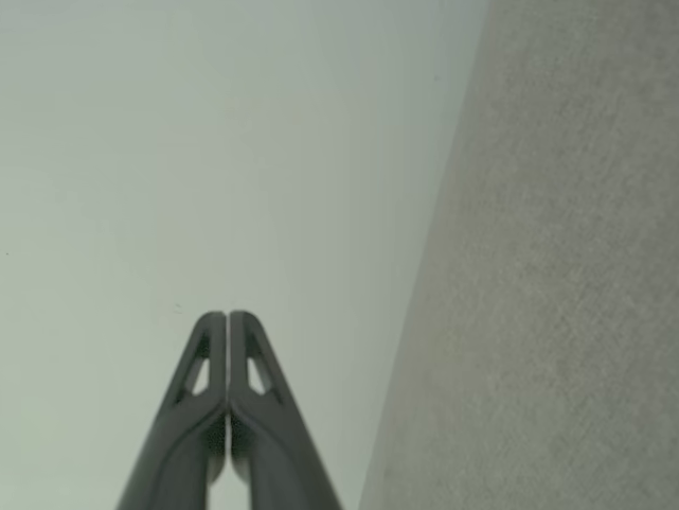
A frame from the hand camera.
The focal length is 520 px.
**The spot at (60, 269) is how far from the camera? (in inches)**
Approx. 24.5 inches.

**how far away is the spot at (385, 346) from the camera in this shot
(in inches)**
Approx. 30.3 inches.

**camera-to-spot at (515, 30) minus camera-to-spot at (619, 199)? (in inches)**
Approx. 3.3 inches.

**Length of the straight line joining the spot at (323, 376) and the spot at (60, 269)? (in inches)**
Approx. 16.3 inches.

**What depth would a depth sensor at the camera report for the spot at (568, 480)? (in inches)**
Approx. 9.2 inches.

